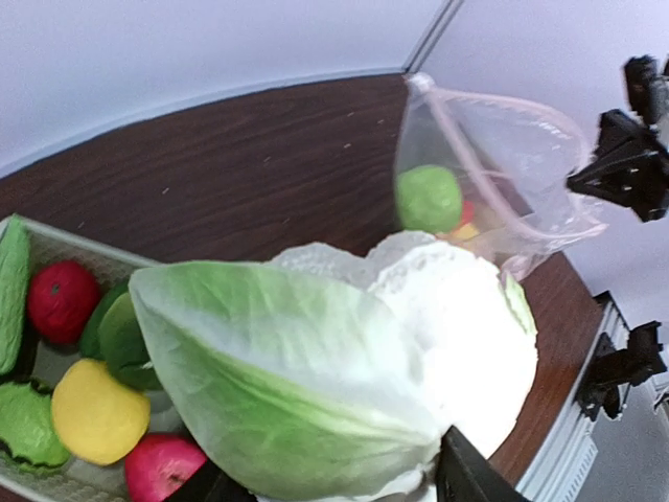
Robot hand: nearer to the pale green basket near (82,481) or to the round green toy fruit near (121,340)?
=> The round green toy fruit.
